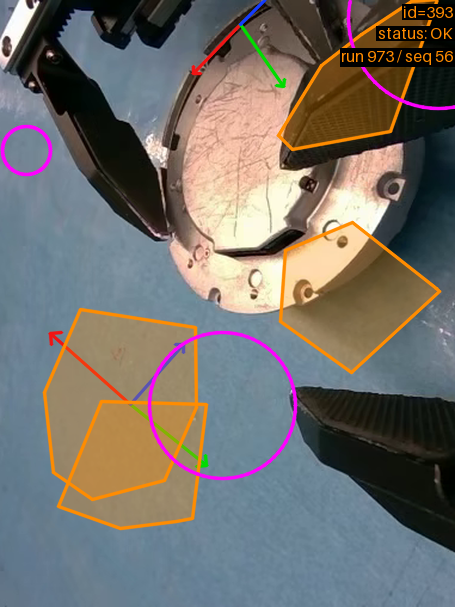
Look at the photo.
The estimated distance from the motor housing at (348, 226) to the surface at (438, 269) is 1.6 inches.
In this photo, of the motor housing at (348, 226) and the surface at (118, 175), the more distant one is the surface at (118, 175).
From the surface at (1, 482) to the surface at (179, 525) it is 6.4 inches.
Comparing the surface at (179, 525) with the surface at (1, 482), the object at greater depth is the surface at (1, 482).
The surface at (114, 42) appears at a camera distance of 6.7 inches.
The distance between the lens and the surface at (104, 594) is 9.3 inches.
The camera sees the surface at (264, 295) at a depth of 5.6 inches.
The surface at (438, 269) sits 5.8 inches from the camera.
